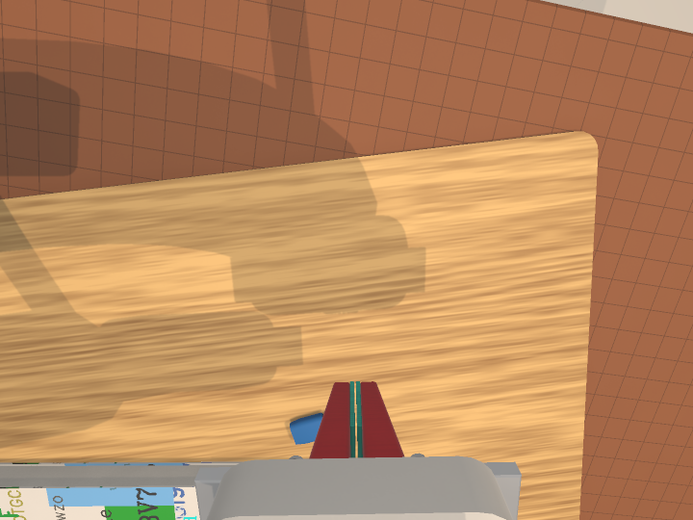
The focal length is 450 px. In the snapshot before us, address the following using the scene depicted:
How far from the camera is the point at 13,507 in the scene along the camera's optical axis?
9.69 inches

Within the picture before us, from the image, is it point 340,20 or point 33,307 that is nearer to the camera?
point 340,20

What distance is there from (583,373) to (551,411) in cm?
3.0

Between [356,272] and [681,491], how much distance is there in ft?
0.878

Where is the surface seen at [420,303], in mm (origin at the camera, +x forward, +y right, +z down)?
(245, 40, 24)

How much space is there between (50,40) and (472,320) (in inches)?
9.70

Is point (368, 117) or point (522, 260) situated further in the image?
point (522, 260)

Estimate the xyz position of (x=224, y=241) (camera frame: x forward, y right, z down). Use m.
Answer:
(0.229, -0.062, -0.010)

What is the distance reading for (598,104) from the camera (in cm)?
22.2

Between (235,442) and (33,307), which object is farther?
(235,442)

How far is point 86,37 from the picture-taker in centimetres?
20.2

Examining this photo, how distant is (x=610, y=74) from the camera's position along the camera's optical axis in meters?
0.219

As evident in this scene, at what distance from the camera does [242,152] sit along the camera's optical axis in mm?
220

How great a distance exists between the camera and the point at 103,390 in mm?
250

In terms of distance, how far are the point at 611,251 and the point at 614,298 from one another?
28mm

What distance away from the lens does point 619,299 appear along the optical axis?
25.4cm

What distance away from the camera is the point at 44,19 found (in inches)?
7.83
